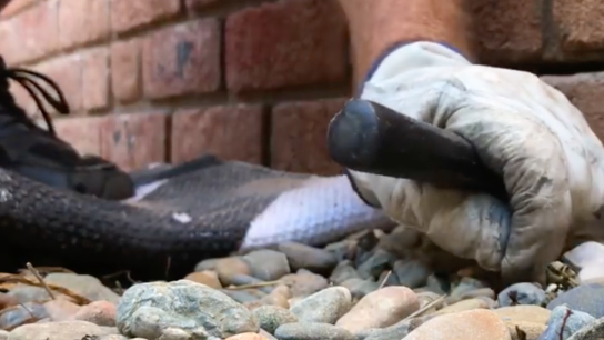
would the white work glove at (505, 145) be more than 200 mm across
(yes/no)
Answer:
No.
